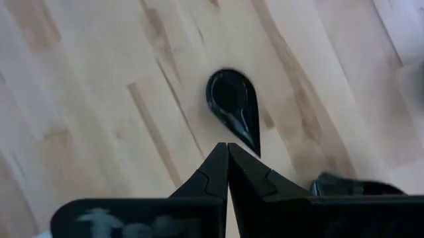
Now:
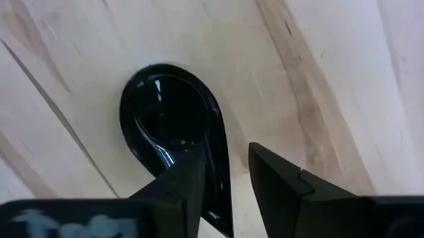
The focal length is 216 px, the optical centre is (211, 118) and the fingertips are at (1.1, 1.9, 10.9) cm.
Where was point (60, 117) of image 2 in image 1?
[174, 95]
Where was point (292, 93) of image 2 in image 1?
[291, 85]
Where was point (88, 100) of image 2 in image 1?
[189, 86]
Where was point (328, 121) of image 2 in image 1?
[311, 99]
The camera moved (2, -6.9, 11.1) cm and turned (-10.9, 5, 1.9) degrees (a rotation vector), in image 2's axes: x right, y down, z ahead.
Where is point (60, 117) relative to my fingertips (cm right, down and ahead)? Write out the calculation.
Match in image 1: (174, 95)
Lens distortion: small
Corrected for the turn = (174, 95) rotated by (10.9, -5, -1.9) degrees = (151, 53)
Shift in x = 151 - 60 = 91 px
Pixels from centre = 151 - 211 = -60 px
Depth = (focal length * move right - pixels from centre * move ahead) / shift = (216 * 2 - (-60) * 11.1) / 91 = (432 - (-666)) / 91 = 1098 / 91 = 12.1 cm
Right of the camera = (x - centre x) * depth / focal length = (60 - 211) * 12.1 / 216 = -8.5 cm
Down from the camera = (y - centre y) * depth / focal length = (117 - 118) * 12.1 / 216 = -0.1 cm
Offset = (right, down, depth) - fingertips = (-8.5, -0.1, 12.1) - (1.1, 1.9, 10.9) = (-9.6, -2.0, 1.2) cm
Between the fingers? no
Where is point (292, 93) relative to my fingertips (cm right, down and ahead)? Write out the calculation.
Match in image 1: (291, 85)
Lens distortion: small
Corrected for the turn = (291, 85) rotated by (10.9, -5, -1.9) degrees = (272, 40)
Shift in y = 40 - 93 = -53 px
Pixels from centre = 40 - 118 = -78 px
Depth = (focal length * move down - pixels from centre * move ahead) / shift = (216 * (-6.9) - (-78) * 11.1) / (-53) = (-1490.4 - (-865.8)) / (-53) = -624.6 / (-53) = 11.8 cm
Right of the camera = (x - centre x) * depth / focal length = (292 - 211) * 11.8 / 216 = 4.4 cm
Down from the camera = (y - centre y) * depth / focal length = (93 - 118) * 11.8 / 216 = -1.4 cm
Offset = (right, down, depth) - fingertips = (4.4, -1.4, 11.8) - (1.1, 1.9, 10.9) = (3.3, -3.3, 0.9) cm
Between the fingers? no
